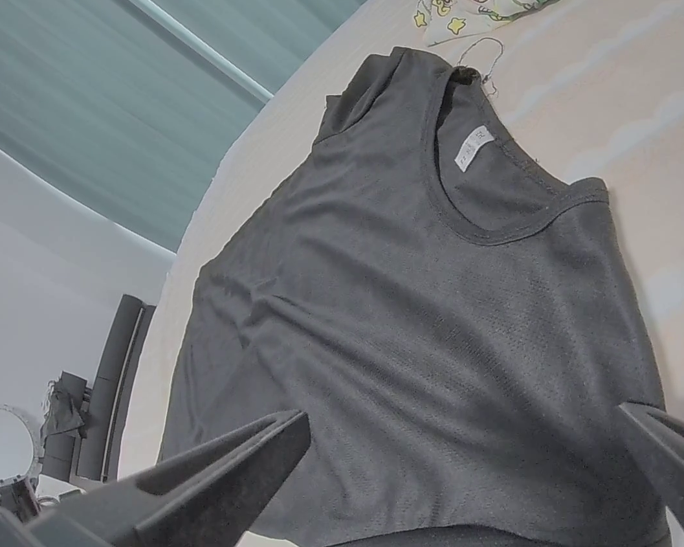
[INFO] excess range of pixel (399, 39) relative to pixel (345, 333): 0.219m.
[INFO] excess range of pixel (255, 224) relative to pixel (449, 172): 0.287m.
[INFO] excess range of pixel (431, 443) relative to pixel (462, 496): 0.022m.
[INFO] measured depth of pixel (183, 114): 1.754m.
